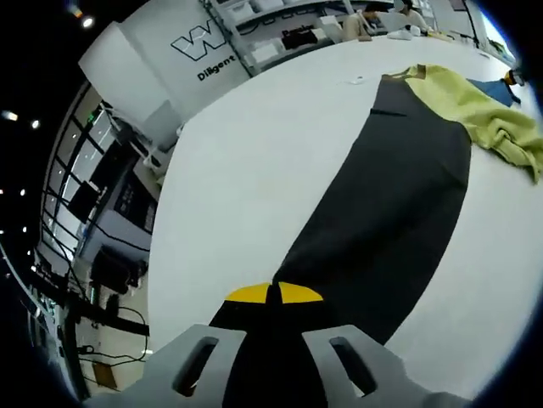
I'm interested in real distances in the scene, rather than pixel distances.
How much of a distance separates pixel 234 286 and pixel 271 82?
57.4cm

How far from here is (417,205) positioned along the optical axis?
10.4 cm

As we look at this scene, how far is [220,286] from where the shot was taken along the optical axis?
0.483 feet

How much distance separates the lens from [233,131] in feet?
1.111

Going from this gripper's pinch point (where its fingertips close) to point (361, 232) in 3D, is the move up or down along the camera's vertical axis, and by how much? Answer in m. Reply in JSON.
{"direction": "up", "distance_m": 0.030}

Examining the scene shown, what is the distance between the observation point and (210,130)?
0.422m

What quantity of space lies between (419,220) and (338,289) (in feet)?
0.250

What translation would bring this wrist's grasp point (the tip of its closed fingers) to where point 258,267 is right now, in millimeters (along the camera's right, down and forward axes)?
(-11, 2, 19)

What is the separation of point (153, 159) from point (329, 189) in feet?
7.271

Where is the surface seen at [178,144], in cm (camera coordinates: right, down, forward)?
(-32.5, -19.9, 52.0)

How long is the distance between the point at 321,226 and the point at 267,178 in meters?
0.092

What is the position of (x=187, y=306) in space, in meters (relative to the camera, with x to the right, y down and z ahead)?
(-0.090, 0.105, 0.149)

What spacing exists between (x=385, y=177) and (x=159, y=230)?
1.067 ft

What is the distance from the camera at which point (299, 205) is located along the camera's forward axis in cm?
16.1

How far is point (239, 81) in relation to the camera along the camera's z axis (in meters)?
1.906

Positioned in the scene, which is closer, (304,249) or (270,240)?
(304,249)

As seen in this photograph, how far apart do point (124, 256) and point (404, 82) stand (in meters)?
2.425

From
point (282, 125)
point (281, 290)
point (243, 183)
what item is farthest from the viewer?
point (282, 125)

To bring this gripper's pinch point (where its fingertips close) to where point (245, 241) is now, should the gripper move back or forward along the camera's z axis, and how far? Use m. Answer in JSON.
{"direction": "forward", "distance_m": 0.040}

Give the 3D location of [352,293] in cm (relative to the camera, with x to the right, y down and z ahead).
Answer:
(4.9, 5.7, 9.8)

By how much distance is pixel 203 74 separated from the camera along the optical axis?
1.690 m

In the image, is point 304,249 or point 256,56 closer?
point 304,249

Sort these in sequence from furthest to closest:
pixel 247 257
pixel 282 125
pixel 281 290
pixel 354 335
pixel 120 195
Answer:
pixel 120 195 > pixel 282 125 > pixel 247 257 > pixel 281 290 > pixel 354 335

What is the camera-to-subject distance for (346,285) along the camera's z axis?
0.103 meters

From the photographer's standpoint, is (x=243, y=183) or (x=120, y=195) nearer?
(x=243, y=183)

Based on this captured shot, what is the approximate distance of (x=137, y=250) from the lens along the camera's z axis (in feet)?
4.944

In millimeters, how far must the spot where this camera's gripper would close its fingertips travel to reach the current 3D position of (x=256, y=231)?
50
